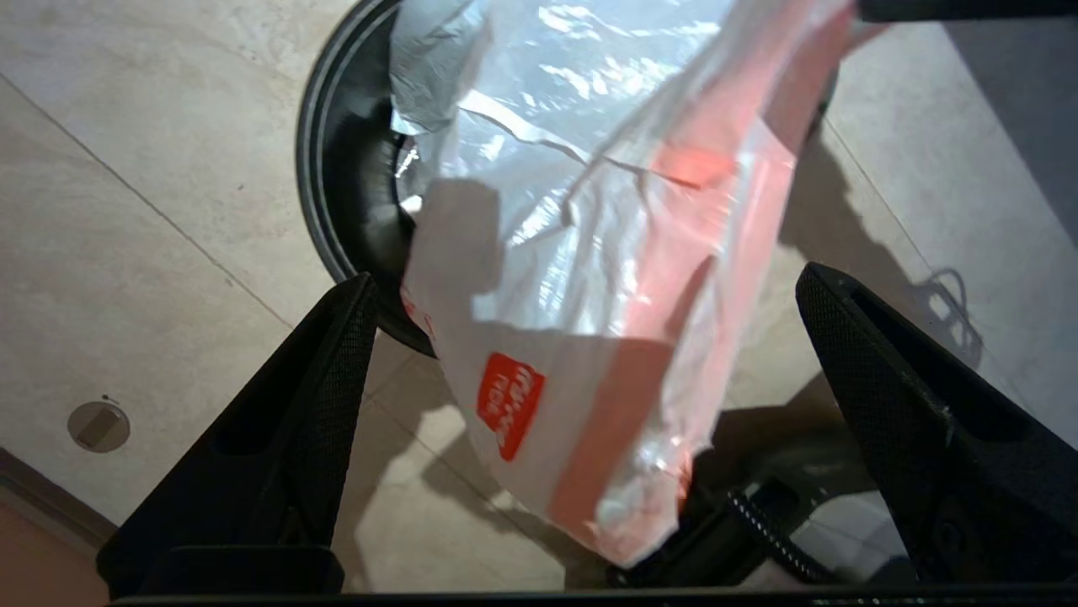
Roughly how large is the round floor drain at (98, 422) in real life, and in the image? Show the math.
True size: about 5.7 cm
Edge pixels: (98, 401), (98, 452)
Size in the image = 452 - 401 = 51 px
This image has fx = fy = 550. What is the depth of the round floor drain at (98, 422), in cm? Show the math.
Depth = focal length * true size / size in the image = 550 * 5.7 / 51 = 61.5 cm
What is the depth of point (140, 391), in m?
0.591
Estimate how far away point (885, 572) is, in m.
0.469
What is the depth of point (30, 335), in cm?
56.3
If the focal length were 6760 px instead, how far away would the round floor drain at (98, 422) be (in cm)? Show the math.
Depth = focal length * true size / size in the image = 6760 * 5.7 / 51 = 755.5 cm
